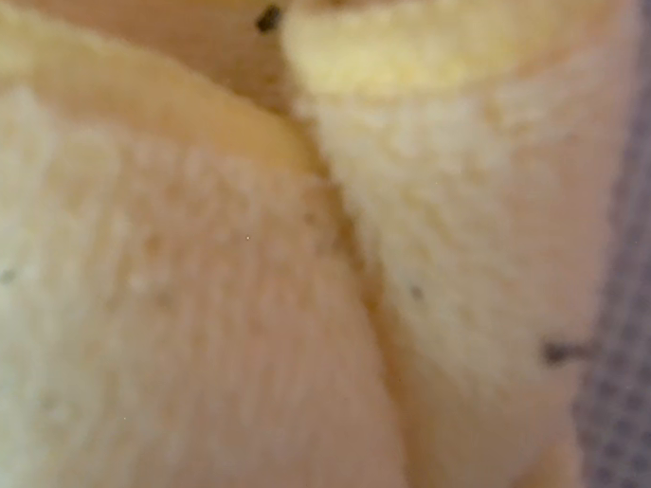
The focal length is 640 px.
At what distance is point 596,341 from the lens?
0.079 meters

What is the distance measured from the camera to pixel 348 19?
2.08 inches

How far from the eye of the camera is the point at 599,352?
0.080 meters

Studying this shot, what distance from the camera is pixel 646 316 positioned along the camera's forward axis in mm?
76

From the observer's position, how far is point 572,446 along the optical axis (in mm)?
73
